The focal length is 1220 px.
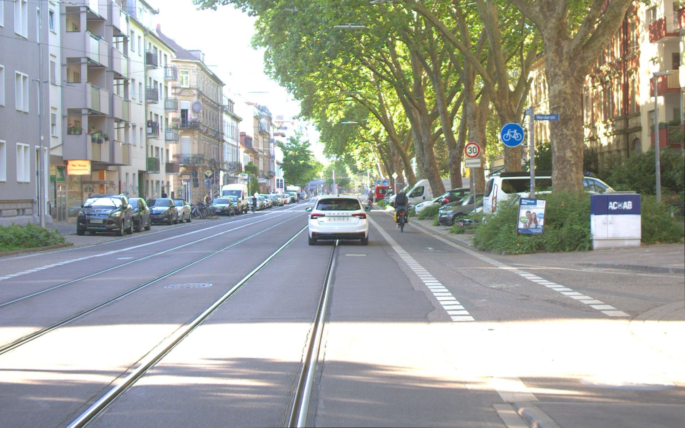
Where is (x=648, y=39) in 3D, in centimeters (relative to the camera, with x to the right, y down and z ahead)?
(1751, -961, 6934)

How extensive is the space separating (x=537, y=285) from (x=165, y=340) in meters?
8.22

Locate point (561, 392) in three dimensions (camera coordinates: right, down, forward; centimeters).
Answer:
(174, 143, 962)

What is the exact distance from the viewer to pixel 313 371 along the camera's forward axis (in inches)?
412

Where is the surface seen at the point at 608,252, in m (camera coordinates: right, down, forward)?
(6.42, 1.01, 29.21)

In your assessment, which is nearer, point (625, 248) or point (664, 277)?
point (664, 277)

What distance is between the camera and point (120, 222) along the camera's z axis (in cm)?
4903

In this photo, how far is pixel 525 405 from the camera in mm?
8987

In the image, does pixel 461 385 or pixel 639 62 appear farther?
pixel 639 62

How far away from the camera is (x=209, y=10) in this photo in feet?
142

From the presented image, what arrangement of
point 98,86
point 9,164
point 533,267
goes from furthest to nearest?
1. point 98,86
2. point 9,164
3. point 533,267

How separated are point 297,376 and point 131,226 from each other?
132 ft

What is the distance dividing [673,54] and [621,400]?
2262 inches

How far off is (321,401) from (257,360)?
2167mm

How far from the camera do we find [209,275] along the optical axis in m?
22.6

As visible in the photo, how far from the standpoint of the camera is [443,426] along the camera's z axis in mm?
8149

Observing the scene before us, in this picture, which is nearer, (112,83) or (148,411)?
(148,411)

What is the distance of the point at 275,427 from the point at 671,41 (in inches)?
2293

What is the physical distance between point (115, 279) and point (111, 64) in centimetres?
5197

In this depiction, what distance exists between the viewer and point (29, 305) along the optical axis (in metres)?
17.1

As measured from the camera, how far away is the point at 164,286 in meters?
20.1

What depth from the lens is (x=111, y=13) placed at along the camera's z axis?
70.1 m

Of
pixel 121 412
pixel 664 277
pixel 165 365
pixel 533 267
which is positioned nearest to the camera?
pixel 121 412
